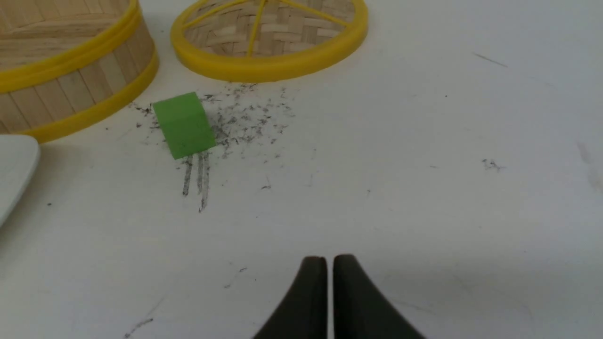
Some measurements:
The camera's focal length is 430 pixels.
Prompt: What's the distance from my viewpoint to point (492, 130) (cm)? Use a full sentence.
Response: Measured from the camera, point (492, 130) is 33.5 centimeters away.

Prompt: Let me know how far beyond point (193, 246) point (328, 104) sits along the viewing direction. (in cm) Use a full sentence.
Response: How much farther point (328, 104) is than point (193, 246) from the camera: 10.2 centimeters.

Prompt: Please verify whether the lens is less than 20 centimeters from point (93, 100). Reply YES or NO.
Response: NO.

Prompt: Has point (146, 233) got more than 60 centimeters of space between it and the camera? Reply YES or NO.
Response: NO.

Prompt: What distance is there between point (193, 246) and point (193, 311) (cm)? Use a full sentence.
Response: The distance of point (193, 246) from point (193, 311) is about 4.7 centimeters.

